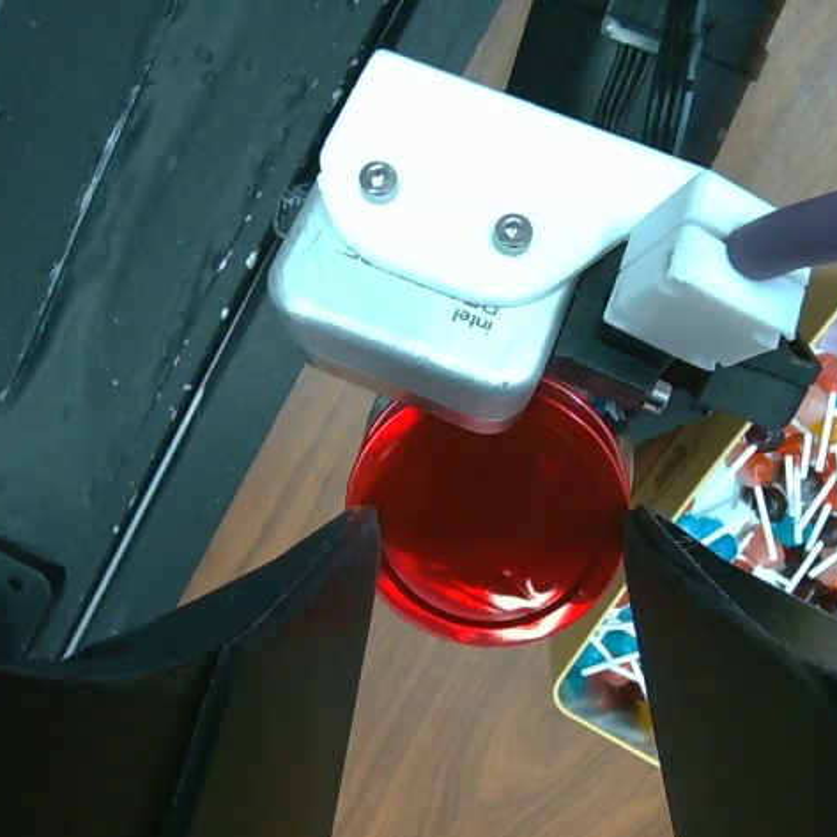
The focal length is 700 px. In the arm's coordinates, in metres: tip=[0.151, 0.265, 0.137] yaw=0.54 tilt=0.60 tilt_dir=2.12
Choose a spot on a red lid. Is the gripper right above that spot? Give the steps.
Red lid: pixel (501, 522)
Going straight down, the gripper lands at: (495, 519)
Error right in the picture ~ 0.001 m
Error up in the picture ~ -0.001 m
Picture right, in the arm's axes = (cos(yaw), sin(yaw)) = (cos(0.54), sin(0.54)) = (0.858, 0.514)
Picture up, in the arm's axes = (-sin(yaw), cos(yaw)) = (-0.514, 0.858)
Move = error right * picture right + error up * picture up = 0.001 * (0.858, 0.514) + (-0.001) * (-0.514, 0.858) = (0.001, 0.000) m
Goal = tip + move = (0.151, 0.265) + (0.001, 0.000) = (0.152, 0.265) m
Distance to move = sqrt(0.001**2 + 0.000**2) = 0.001 m
Lined up (within 0.02 m)? 0.001 < 0.02, so yes
